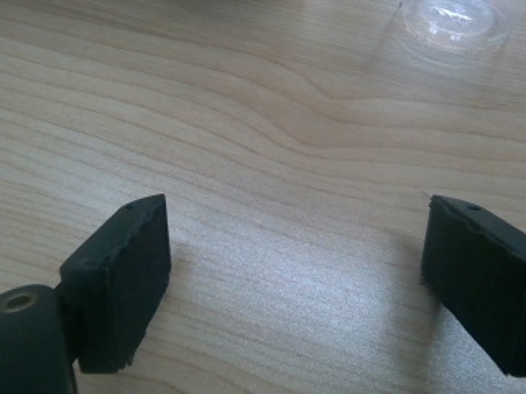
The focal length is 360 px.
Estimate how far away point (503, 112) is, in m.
0.133
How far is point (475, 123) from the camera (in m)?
0.131
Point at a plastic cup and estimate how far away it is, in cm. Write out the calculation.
Pixel: (466, 27)
Opposite edges: (406, 26), (513, 26)
Size in pixels = 513 - 406 = 107 px
Real size ≈ 4.7 cm
Depth = focal length · real size / size in pixels = 360 · 4.7 / 107 = 15.8 cm
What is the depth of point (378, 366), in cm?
9.2
